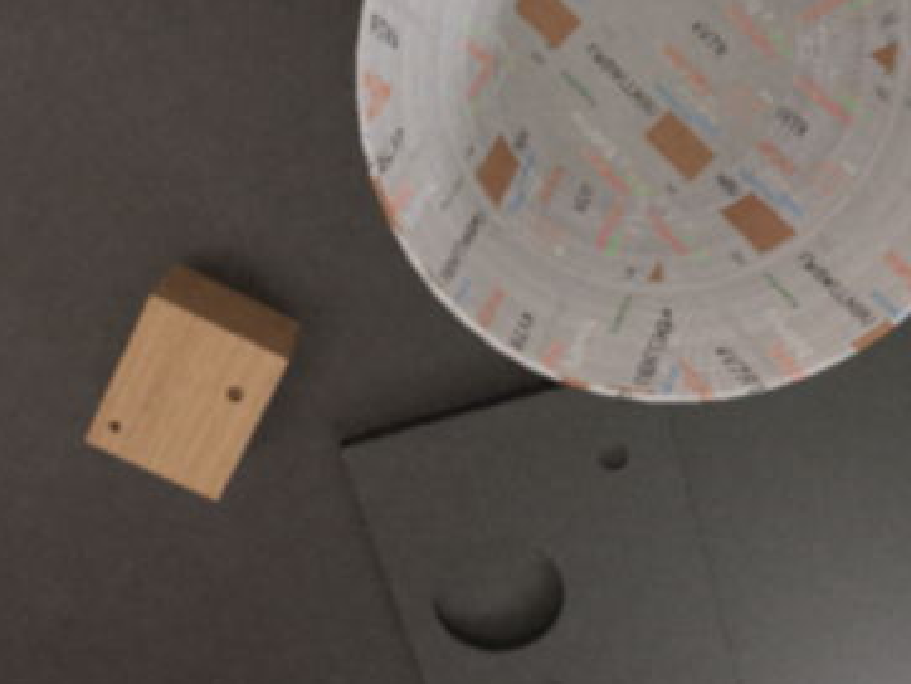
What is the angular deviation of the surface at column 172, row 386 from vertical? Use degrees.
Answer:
90
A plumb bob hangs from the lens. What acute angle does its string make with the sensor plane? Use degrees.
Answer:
71
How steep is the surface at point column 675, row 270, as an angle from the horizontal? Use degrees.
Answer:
62
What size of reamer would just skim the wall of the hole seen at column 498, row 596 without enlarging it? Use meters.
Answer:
0.054
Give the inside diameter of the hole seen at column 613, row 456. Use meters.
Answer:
0.011
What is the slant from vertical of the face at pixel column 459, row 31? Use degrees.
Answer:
28
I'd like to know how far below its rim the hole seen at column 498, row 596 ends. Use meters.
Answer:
0.009
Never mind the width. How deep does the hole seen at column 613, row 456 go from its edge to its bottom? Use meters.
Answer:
0.004
